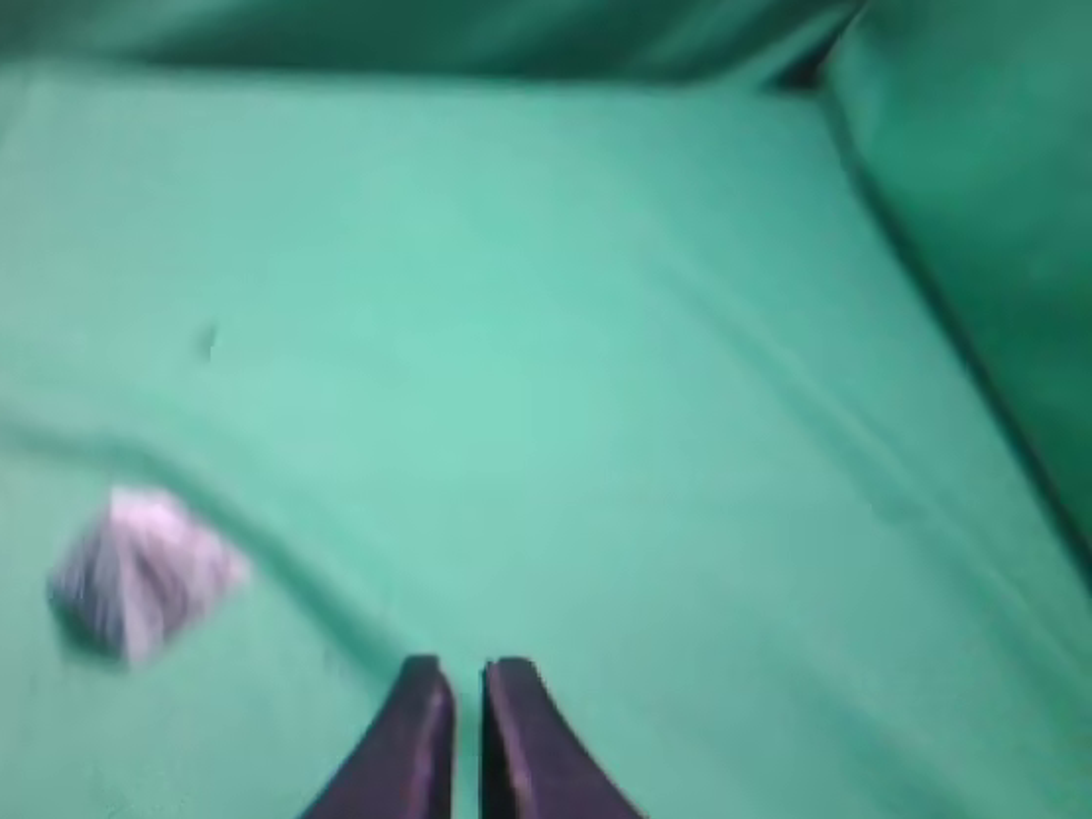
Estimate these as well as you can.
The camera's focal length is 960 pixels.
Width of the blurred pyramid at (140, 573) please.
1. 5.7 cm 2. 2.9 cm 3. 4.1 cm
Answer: 1. 5.7 cm
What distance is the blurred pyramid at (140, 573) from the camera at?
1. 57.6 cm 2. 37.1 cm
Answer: 2. 37.1 cm
